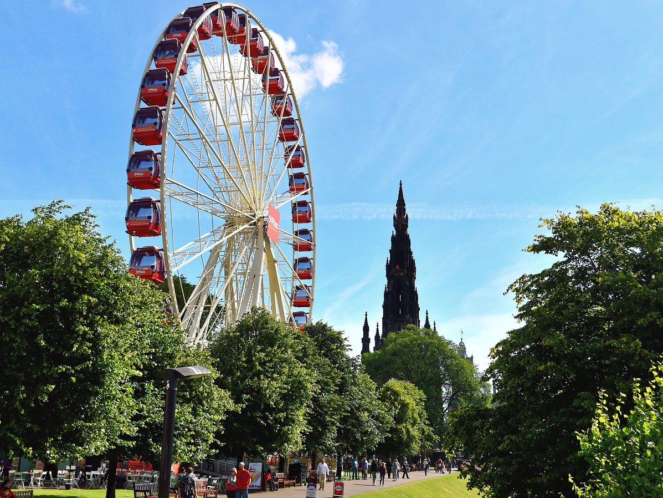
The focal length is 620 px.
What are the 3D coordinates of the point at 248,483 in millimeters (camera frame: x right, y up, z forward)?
(-2346, -6646, 17710)

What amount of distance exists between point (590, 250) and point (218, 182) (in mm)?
22935

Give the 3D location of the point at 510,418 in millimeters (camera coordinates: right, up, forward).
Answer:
(5432, -5140, 18913)

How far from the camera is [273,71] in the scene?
4301 cm

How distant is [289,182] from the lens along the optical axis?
46769 millimetres

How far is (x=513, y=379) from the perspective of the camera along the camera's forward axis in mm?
18898

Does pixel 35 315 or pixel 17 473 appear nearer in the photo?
pixel 35 315

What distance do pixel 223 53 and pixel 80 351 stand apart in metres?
25.8

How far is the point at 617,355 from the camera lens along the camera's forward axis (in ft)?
54.7

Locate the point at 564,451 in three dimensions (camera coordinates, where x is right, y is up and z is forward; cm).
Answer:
(631, -548, 1690)

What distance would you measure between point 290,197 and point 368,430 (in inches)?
658

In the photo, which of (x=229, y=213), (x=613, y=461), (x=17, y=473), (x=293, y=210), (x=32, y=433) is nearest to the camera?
(x=613, y=461)

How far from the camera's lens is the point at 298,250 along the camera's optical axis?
47.3 m

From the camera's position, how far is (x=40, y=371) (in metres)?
15.9

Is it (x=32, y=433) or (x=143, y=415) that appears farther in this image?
(x=143, y=415)

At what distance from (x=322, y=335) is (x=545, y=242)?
2425 centimetres

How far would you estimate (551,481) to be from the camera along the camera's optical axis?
675 inches

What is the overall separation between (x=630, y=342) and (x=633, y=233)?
449 centimetres

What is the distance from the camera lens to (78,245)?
59.3 feet

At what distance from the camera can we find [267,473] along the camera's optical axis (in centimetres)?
2925

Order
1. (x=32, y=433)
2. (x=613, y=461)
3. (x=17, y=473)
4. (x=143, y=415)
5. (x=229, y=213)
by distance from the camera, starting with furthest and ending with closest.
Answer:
(x=229, y=213), (x=17, y=473), (x=143, y=415), (x=32, y=433), (x=613, y=461)

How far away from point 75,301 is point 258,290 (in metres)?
20.6

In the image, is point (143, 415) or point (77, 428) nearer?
point (77, 428)
